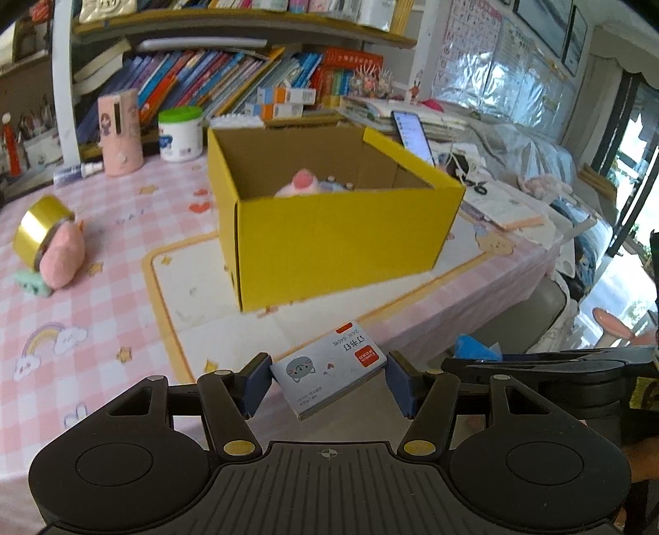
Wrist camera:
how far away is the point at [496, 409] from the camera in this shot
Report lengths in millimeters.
70 millimeters, roughly.
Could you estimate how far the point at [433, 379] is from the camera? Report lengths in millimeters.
Maybe 101 millimeters.
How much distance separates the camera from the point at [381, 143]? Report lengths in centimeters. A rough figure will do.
Estimated at 41 centimeters.
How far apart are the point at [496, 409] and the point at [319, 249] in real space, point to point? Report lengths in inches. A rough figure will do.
Roughly 9 inches in a straight line.
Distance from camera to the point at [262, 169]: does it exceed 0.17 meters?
yes
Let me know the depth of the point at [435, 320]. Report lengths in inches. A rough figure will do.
Somewhere near 14 inches.
